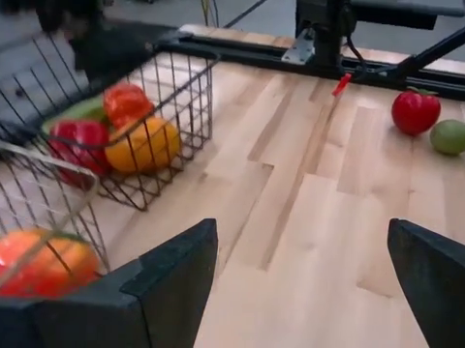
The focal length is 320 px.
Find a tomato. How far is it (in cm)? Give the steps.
Pixel: (416, 106)
Edge pixels: (392, 105), (437, 120)
Span in the image = √((437 - 392)² + (120 - 105)²) = 47 px
True span ≈ 6.8 cm
Distance from the camera = focal length × true span / span in the image = 320 × 6.8 / 47 = 46.3 cm
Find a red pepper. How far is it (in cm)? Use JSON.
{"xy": [80, 131], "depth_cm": 38.0}
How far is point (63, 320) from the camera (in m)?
0.040
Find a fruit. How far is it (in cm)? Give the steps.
Pixel: (452, 134)
Edge pixels: (453, 120), (453, 155)
Span in the image = 155 - 120 = 35 px
True span ≈ 4.9 cm
Distance from the camera = focal length × true span / span in the image = 320 × 4.9 / 35 = 44.8 cm
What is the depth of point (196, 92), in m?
0.532
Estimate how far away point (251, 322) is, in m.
0.282
